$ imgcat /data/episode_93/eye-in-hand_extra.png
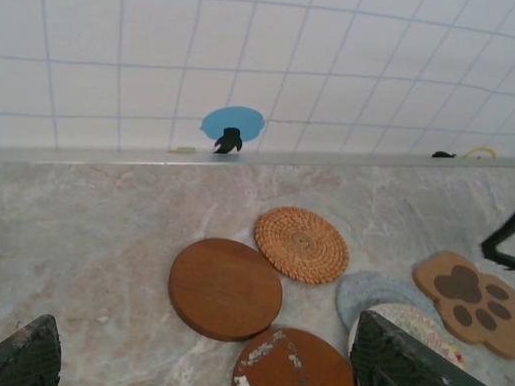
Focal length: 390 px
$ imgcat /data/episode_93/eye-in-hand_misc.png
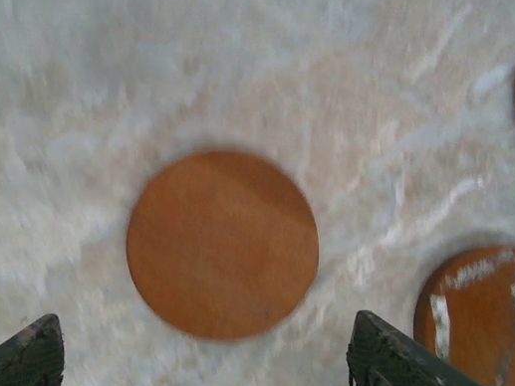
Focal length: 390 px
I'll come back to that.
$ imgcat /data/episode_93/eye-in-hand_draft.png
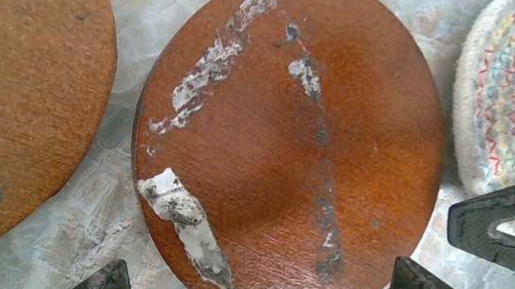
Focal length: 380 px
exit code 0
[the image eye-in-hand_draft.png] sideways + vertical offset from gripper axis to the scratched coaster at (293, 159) right by 0.4 inches; up by 0.8 inches
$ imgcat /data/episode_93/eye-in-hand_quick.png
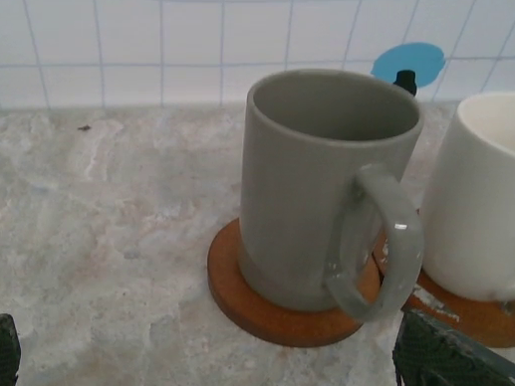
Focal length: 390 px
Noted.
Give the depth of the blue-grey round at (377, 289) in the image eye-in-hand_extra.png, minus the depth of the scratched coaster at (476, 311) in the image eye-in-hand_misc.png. 7.0 inches
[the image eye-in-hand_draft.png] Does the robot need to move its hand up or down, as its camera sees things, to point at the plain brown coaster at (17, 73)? up
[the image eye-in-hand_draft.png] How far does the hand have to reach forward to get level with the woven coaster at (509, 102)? around 3.1 inches
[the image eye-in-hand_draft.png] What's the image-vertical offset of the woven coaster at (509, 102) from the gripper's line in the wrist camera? up by 0.8 inches
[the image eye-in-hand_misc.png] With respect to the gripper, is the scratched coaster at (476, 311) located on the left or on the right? right
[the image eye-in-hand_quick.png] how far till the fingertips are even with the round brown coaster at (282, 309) around 4.0 inches
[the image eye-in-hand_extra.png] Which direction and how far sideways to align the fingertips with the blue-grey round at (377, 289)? right by 7.2 inches
